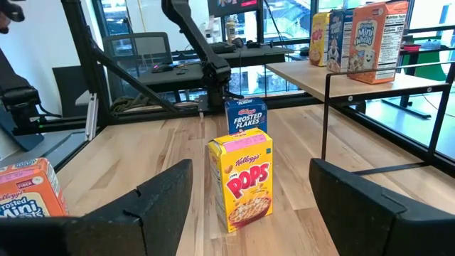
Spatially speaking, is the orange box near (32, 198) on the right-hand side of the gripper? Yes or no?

no

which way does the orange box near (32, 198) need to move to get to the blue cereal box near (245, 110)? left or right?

right

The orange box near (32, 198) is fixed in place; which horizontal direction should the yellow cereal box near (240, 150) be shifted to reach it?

left

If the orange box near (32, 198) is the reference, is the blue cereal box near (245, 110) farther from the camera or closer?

farther

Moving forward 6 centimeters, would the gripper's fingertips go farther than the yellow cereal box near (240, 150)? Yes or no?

no

